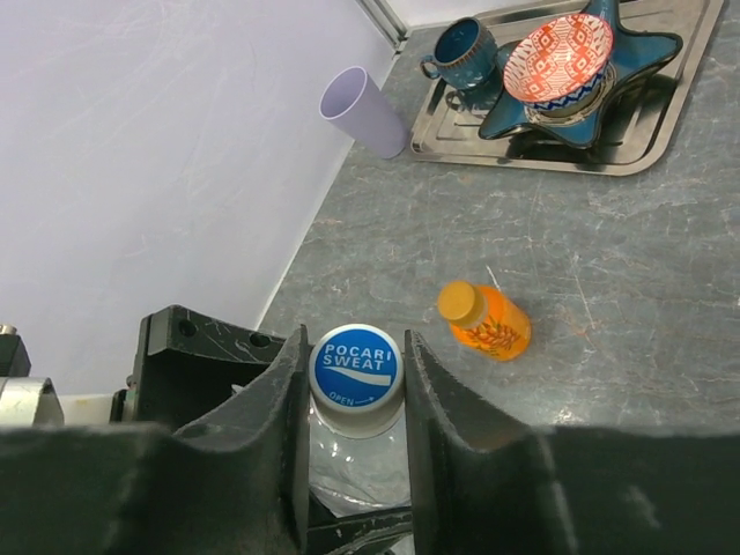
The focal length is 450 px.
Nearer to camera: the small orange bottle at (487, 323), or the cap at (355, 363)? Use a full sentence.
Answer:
Of the small orange bottle at (487, 323) and the cap at (355, 363), the camera is closer to the cap.
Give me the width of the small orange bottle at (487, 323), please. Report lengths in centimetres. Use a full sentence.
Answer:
A gripper closing on the small orange bottle at (487, 323) needs an opening of about 6.0 cm.
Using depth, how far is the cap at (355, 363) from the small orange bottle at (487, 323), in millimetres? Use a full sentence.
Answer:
Measured in 3D, the distance from the cap at (355, 363) to the small orange bottle at (487, 323) is 318 mm.
